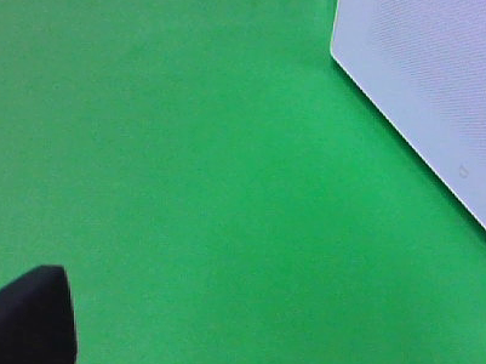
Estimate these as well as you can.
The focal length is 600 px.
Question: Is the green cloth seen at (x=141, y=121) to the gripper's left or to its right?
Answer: left

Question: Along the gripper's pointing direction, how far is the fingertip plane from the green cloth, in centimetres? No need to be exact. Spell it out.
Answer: thirty-six centimetres

